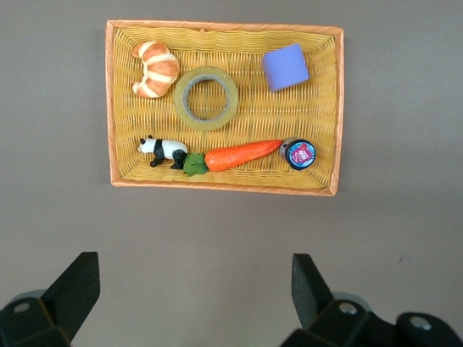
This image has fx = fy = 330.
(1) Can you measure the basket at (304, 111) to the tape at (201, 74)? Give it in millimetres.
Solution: Estimated: 198 millimetres.
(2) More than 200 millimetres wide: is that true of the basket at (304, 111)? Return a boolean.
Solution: True
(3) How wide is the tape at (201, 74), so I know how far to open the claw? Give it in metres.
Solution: Roughly 0.111 metres.
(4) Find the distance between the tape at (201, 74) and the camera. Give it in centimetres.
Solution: Looks like 56.9 centimetres.
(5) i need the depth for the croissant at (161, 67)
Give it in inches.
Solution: Roughly 21.8 inches.
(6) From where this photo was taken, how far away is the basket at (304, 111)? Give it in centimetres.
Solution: Somewhere near 59.7 centimetres.
